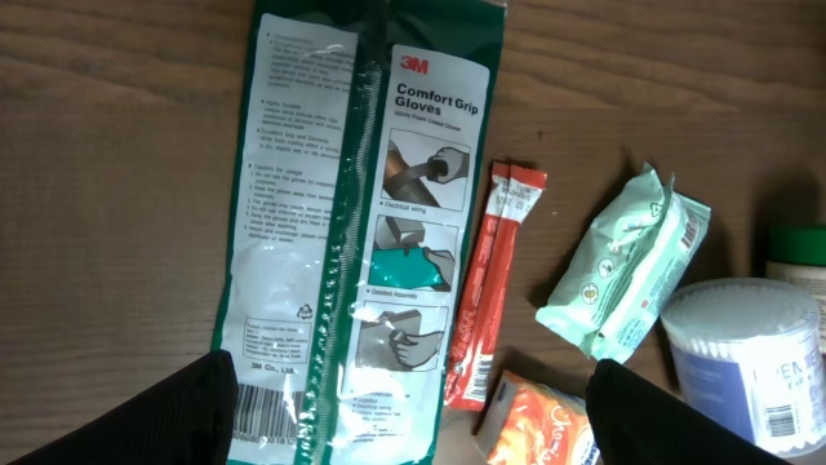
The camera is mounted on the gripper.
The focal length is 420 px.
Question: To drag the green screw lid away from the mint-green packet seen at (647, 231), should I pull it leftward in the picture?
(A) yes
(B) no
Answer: B

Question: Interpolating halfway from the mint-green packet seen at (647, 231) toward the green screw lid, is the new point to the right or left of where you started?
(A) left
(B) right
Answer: B

